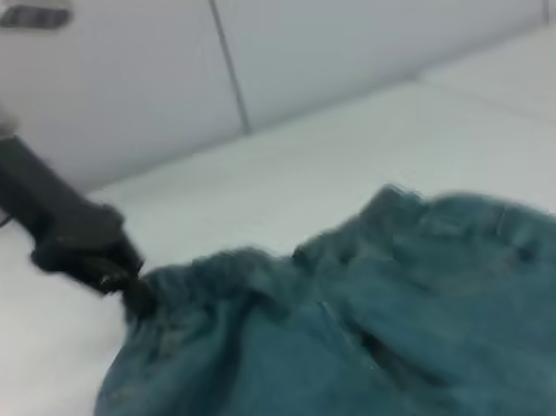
- What depth does the camera see the point at (107, 54) at?
- The depth is 80.9 cm.
- How far away from the viewer does the point at (36, 194) sit?
- It's roughly 54.5 cm from the lens.
- Estimate depth: the point at (429, 61).
- Maybe 94.0 cm.
- In this picture, how far from the camera is the point at (151, 67)?
- Estimated at 82.8 cm.
- how much further back is the point at (25, 95) compared to the point at (248, 352)
- I'd say 29.3 cm.
- What's the depth to the point at (27, 413)?
- The depth is 52.3 cm.
- How far is the point at (27, 413) from the point at (107, 54)?
- 39.5 cm or so.
